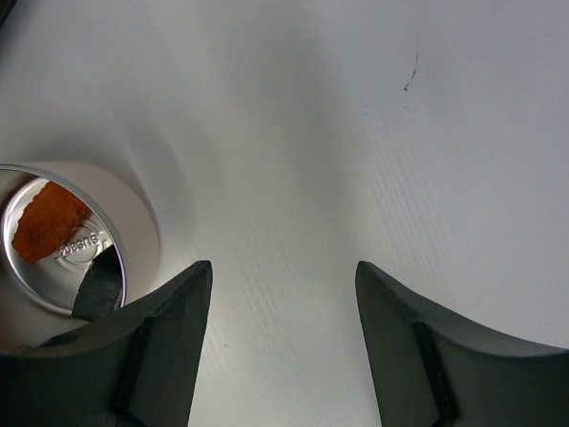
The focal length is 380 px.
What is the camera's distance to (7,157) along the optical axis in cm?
24.7

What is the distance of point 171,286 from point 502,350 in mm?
88

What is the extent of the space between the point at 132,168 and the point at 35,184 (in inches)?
2.56

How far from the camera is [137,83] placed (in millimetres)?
238

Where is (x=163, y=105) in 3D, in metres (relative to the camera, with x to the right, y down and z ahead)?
(-0.077, -0.069, 0.241)

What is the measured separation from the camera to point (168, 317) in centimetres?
9.6

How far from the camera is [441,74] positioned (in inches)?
9.34

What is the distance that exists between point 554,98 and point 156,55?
0.834 feet

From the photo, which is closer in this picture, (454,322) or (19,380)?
(19,380)

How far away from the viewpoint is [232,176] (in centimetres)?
24.9

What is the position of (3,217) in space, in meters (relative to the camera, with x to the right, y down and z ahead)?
(-0.185, 0.003, 0.246)

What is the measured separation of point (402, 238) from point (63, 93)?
0.790 ft

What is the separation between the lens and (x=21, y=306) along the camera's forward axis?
247 mm

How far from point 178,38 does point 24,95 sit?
0.347 feet

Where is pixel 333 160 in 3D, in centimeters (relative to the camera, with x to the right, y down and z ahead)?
(3.2, -3.4, 24.7)

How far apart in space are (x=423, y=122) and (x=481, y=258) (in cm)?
10.3

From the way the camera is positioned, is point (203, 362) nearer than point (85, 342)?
No

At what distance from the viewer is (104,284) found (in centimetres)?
21.5

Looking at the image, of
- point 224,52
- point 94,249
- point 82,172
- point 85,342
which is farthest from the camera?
point 94,249

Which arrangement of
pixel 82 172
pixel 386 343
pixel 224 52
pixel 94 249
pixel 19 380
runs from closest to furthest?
1. pixel 19 380
2. pixel 386 343
3. pixel 82 172
4. pixel 224 52
5. pixel 94 249

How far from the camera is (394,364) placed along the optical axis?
0.324 feet

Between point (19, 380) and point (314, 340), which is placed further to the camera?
point (314, 340)

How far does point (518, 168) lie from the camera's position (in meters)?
0.248
